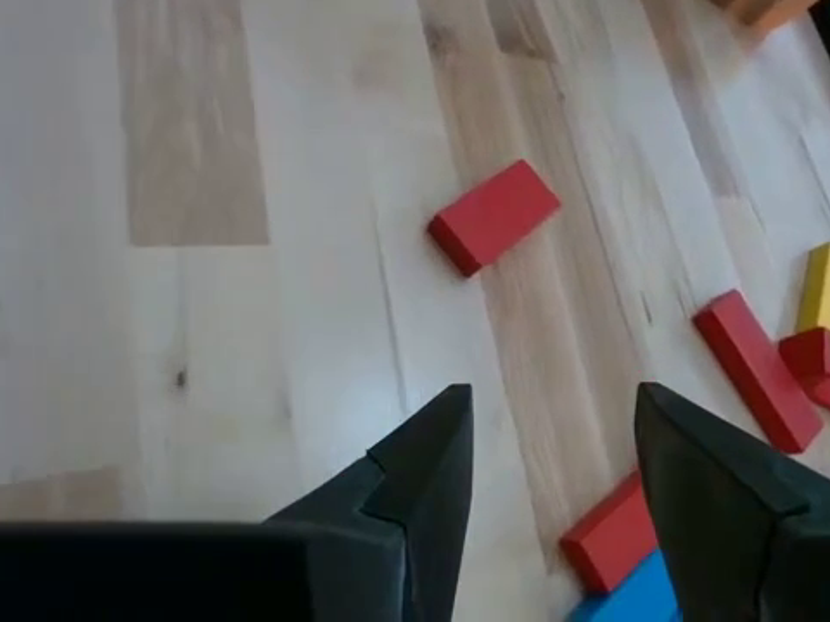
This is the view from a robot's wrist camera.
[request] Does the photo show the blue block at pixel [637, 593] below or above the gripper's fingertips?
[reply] below
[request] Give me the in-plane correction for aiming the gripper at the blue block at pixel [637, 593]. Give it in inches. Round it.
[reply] right 2 inches; down 5 inches
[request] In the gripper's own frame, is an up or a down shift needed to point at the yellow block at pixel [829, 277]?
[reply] down
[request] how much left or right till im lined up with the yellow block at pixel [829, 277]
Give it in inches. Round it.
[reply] right 8 inches
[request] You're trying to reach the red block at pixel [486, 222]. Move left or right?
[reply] left
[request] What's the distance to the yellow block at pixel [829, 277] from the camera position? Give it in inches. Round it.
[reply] roughly 14 inches
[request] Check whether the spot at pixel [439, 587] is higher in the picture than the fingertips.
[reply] no
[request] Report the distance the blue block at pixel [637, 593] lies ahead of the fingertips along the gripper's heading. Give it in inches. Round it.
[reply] roughly 3 inches
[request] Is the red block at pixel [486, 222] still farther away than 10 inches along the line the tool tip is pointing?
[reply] no
